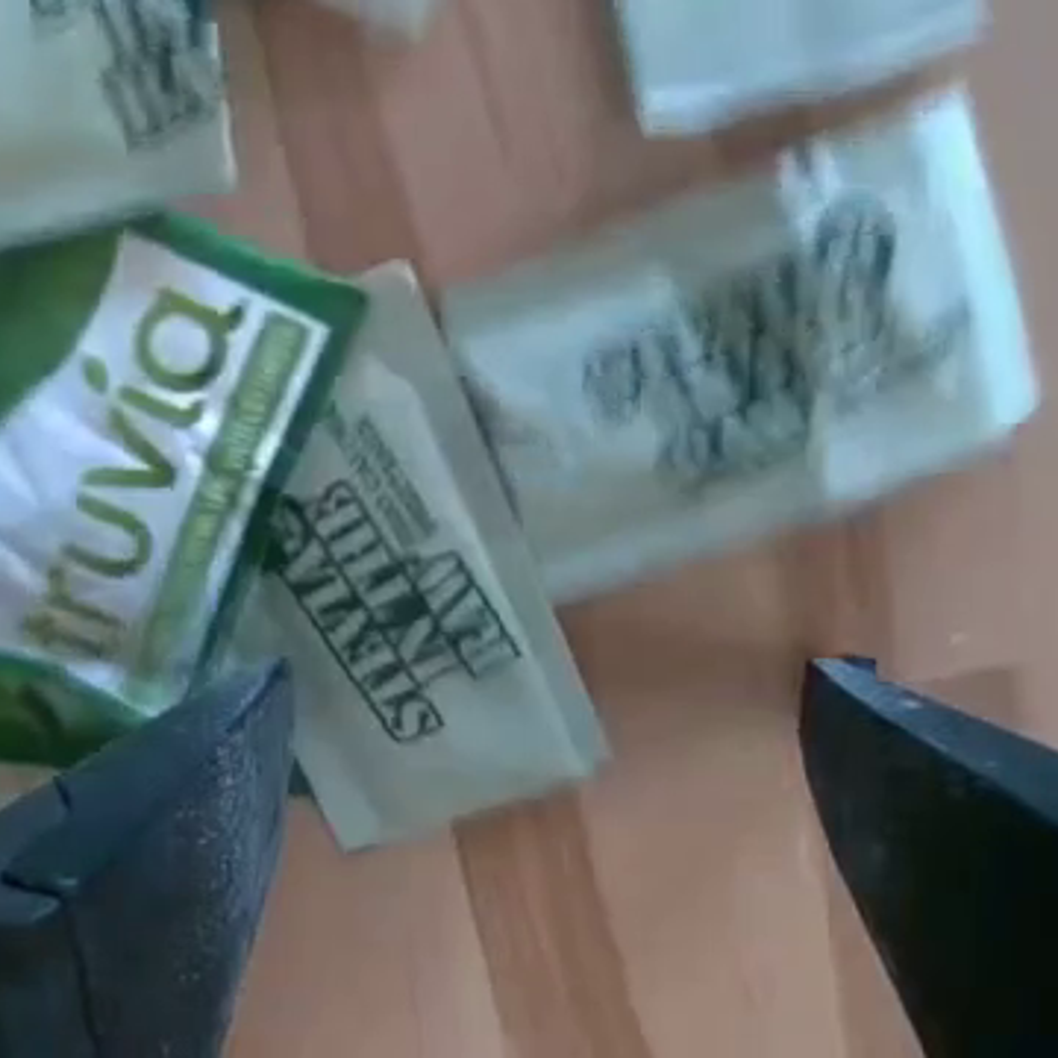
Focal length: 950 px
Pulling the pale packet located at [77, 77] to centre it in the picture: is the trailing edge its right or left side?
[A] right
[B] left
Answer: B
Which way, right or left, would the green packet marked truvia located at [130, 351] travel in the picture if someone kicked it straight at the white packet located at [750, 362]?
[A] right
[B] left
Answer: A
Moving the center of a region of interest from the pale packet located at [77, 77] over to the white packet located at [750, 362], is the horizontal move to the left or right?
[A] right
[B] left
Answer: A
